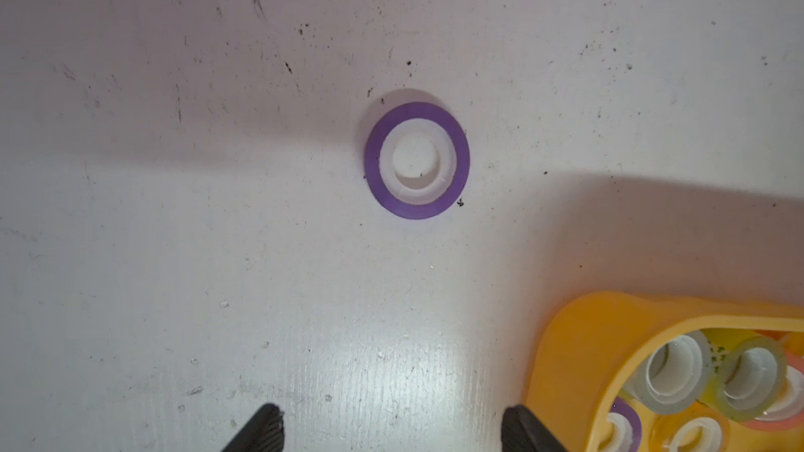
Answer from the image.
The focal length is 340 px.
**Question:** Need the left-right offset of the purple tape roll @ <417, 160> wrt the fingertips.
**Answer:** 0.015 meters to the right

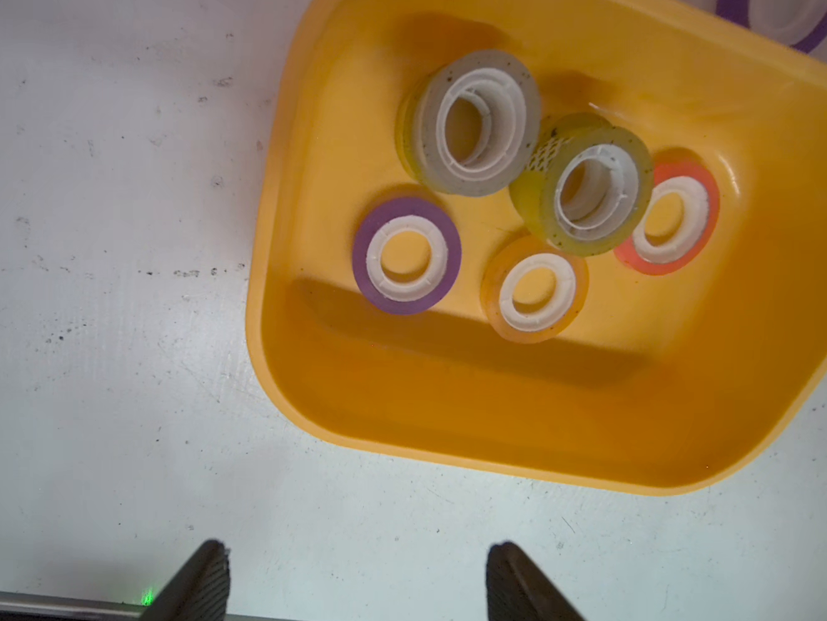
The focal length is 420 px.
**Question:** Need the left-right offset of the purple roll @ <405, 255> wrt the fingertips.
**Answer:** 0.026 meters to the right

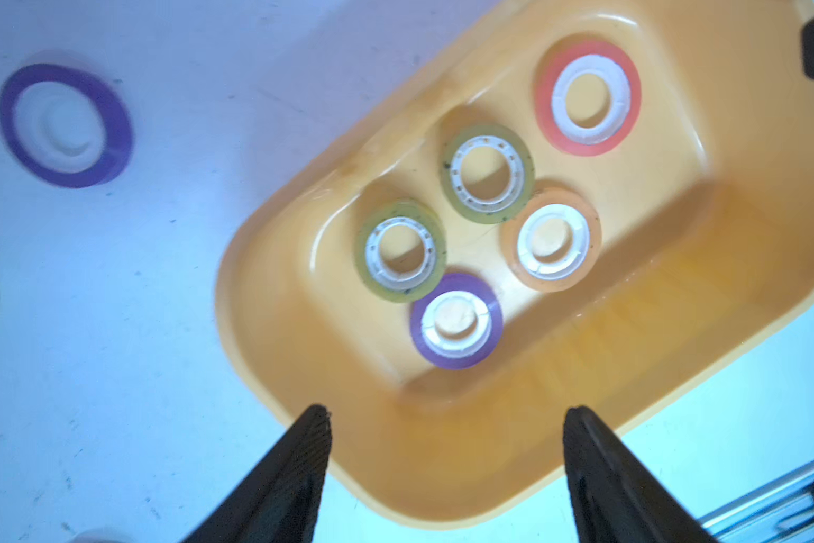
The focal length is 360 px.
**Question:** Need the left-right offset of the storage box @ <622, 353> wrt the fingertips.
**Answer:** 0.089 meters to the right

